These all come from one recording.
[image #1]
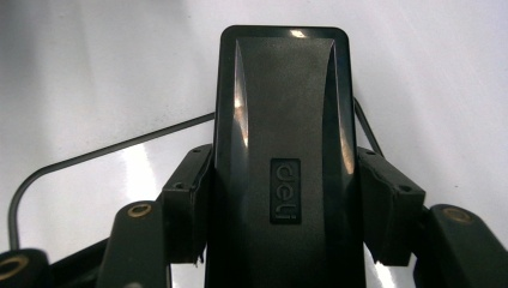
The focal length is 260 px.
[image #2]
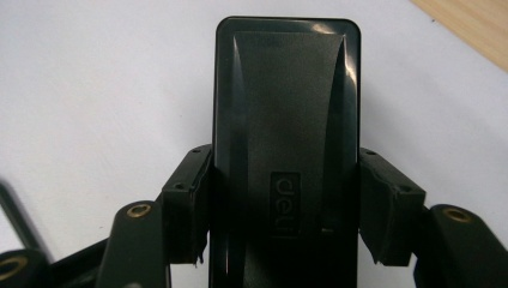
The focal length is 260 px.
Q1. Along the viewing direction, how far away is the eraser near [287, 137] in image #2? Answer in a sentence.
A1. The distance from the camera to the eraser near [287, 137] in image #2 is 7.9cm.

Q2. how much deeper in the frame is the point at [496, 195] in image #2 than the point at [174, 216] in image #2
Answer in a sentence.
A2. The point at [496, 195] in image #2 sits deeper in the scene than the point at [174, 216] in image #2, by 6.8cm.

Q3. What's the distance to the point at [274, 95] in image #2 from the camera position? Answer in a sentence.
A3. Along the camera's viewing axis, the point at [274, 95] in image #2 is 8.1cm out.

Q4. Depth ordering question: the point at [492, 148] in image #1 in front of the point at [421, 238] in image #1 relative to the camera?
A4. no

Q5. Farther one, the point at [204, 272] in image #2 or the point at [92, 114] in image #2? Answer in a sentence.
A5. Seen from the camera, of the point at [204, 272] in image #2 and the point at [92, 114] in image #2 the further one is the point at [92, 114] in image #2.

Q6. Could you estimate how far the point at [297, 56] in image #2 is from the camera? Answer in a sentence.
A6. Measured from the camera, the point at [297, 56] in image #2 is 8.3cm away.

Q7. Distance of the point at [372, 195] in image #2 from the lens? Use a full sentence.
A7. The distance from the camera to the point at [372, 195] in image #2 comes out to 6.9cm.

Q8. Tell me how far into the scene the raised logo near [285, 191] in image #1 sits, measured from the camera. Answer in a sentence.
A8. The range from the camera to the raised logo near [285, 191] in image #1 is 7.6cm.

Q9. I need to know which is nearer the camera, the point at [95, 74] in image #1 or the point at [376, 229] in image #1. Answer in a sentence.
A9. Looking at the point at [95, 74] in image #1 and the point at [376, 229] in image #1, what sits nearer the lens is the point at [376, 229] in image #1.

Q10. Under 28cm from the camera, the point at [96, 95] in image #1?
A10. yes

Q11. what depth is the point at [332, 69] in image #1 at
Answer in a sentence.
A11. The distance from the camera to the point at [332, 69] in image #1 is 8.6cm.

